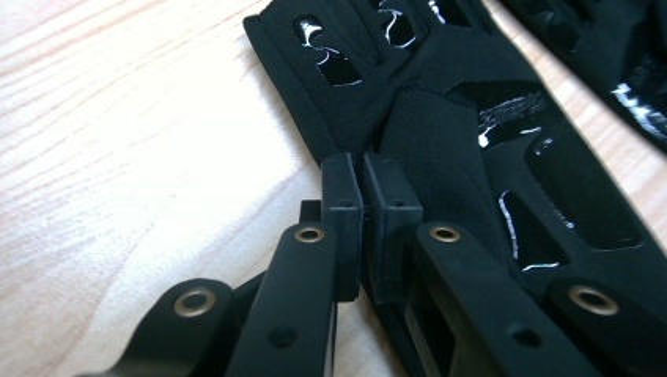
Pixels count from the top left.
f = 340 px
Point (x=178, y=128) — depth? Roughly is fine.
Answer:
Point (x=178, y=128) sits about 0.11 meters away.
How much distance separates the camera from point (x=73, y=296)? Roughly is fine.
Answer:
I'd estimate 0.09 meters.
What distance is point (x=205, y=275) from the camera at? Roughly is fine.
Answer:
I'd say 0.10 meters.
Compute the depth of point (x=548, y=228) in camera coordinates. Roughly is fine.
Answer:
It's about 0.11 meters away.
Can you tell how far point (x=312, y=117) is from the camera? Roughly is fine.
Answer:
About 0.11 meters from the camera.
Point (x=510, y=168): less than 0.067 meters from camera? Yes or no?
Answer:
no
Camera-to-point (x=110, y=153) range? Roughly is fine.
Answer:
Somewhere near 0.11 meters.
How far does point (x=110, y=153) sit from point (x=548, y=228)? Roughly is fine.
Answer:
Best guess: 0.14 meters.
